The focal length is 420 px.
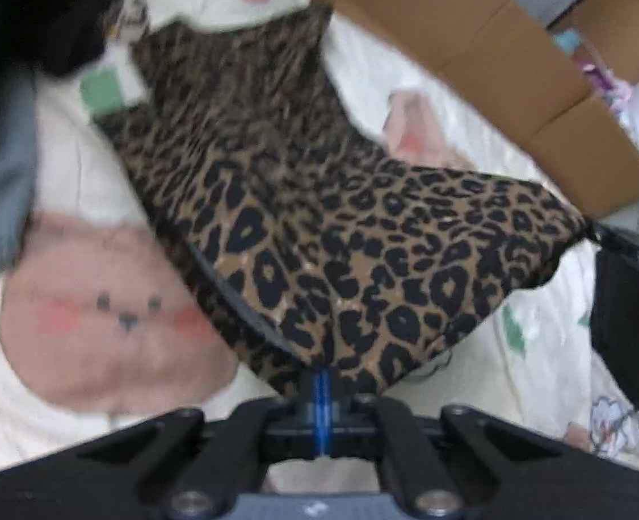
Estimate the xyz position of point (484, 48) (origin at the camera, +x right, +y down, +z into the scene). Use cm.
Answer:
(29.4, -37.6, 64.4)

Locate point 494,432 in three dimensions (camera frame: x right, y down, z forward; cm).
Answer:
(4.0, 3.9, 8.5)

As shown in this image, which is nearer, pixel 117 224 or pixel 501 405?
pixel 117 224

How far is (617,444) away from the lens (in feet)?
1.537

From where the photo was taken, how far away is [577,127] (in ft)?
2.049

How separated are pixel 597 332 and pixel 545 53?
46.7cm

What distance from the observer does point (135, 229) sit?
0.313 meters

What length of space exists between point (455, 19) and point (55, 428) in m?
0.801

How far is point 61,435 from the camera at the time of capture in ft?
0.768

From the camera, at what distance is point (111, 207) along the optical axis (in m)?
0.317

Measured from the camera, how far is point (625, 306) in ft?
2.021

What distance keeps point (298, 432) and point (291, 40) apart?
1.571 ft

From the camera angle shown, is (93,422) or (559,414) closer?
(93,422)

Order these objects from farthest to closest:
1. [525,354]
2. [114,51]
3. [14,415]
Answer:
[525,354], [114,51], [14,415]

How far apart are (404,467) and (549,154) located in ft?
2.590

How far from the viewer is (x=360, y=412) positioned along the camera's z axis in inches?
4.11

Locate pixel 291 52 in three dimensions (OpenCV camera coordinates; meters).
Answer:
(-0.032, -0.243, 0.454)

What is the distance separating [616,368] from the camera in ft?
1.768

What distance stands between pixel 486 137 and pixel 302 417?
2.129ft

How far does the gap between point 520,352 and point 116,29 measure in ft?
1.983

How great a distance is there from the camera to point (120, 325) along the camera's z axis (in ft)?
0.935

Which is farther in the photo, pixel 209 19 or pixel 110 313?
pixel 209 19

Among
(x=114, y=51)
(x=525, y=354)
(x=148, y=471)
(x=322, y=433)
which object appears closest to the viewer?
(x=148, y=471)
